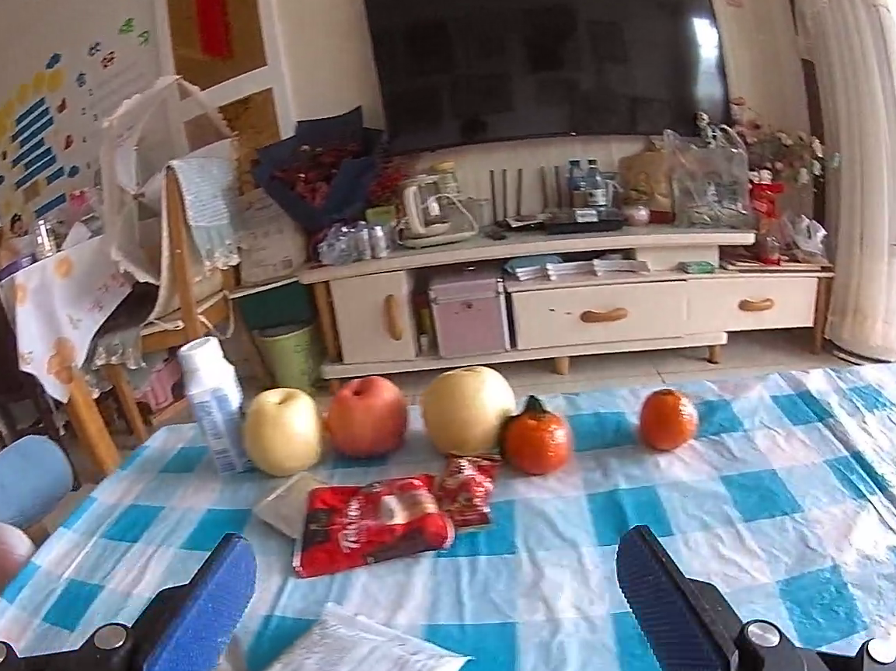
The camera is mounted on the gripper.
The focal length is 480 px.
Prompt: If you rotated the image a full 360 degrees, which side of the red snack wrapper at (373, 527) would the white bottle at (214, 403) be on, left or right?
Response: Left.

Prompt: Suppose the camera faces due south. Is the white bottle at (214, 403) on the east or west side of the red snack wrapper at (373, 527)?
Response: East.

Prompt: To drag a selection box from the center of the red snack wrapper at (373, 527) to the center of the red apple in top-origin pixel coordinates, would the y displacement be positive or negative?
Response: Negative.

